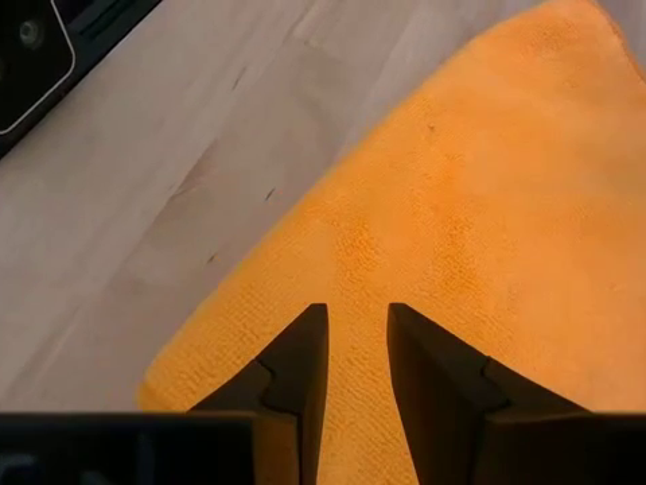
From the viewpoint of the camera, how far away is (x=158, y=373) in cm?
13.1

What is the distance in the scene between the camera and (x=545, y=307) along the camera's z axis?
179mm

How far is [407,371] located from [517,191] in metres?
0.140

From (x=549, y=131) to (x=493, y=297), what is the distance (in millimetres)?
102

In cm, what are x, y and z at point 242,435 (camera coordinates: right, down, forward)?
(-0.6, 1.6, 3.5)

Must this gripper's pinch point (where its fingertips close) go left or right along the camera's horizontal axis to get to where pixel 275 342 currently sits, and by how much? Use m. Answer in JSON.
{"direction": "left", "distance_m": 0.019}

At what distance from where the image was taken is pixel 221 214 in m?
0.162

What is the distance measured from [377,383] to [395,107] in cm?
12.6

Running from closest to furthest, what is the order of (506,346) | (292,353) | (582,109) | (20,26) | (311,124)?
1. (292,353)
2. (20,26)
3. (506,346)
4. (311,124)
5. (582,109)

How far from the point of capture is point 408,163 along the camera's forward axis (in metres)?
0.189

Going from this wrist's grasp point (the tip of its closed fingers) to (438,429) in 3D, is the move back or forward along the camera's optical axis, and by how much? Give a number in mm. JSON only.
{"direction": "back", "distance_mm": 34}

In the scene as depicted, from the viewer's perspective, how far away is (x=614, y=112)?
238 mm

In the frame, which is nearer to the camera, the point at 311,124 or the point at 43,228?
the point at 43,228

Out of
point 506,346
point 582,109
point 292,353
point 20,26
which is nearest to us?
point 292,353

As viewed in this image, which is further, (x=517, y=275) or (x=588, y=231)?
(x=588, y=231)

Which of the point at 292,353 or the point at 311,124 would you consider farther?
the point at 311,124

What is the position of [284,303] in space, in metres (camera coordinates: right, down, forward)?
(-0.013, 0.021, 0.150)

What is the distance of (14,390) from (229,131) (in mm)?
114

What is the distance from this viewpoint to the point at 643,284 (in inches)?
7.78

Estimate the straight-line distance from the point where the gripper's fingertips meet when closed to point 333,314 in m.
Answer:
0.045

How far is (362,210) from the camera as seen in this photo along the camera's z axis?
17.3 centimetres

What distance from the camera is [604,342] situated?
0.180 meters

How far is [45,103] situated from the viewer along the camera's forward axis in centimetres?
15.4

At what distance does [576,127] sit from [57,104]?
0.240m

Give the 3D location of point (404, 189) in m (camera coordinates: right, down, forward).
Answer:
(0.034, -0.022, 0.183)

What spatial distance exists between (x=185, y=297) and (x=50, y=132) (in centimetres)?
8.0

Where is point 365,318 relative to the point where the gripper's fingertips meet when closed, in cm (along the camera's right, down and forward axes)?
(0.5, 0.8, 4.6)
